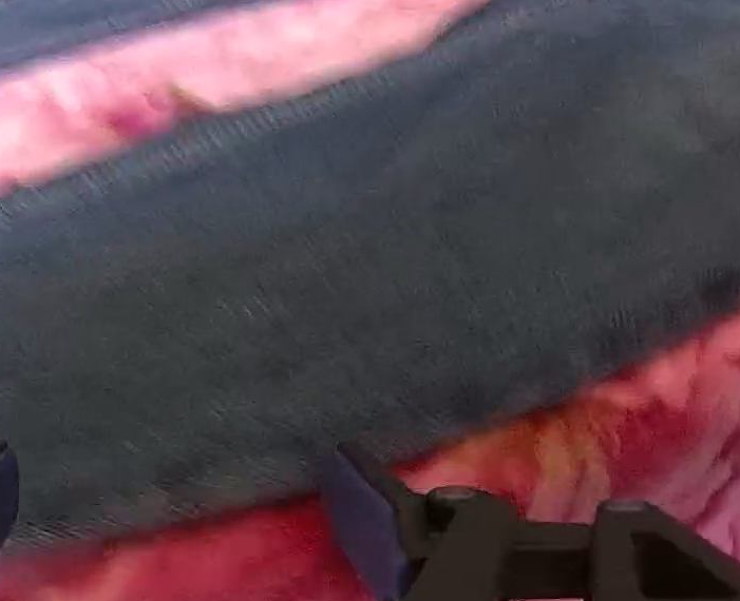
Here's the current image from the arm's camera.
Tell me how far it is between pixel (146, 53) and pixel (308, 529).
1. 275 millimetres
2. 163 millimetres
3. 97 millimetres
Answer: 1. 275 millimetres
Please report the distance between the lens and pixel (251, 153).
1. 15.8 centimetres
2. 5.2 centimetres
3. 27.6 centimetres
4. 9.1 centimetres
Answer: 3. 27.6 centimetres
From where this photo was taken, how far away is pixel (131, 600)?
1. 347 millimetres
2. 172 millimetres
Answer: 2. 172 millimetres
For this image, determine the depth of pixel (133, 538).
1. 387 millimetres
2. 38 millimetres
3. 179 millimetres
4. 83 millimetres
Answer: 3. 179 millimetres
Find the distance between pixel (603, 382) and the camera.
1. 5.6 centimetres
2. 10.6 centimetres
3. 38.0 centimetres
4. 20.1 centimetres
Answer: 4. 20.1 centimetres
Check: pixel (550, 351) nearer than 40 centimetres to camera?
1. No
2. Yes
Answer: 2. Yes
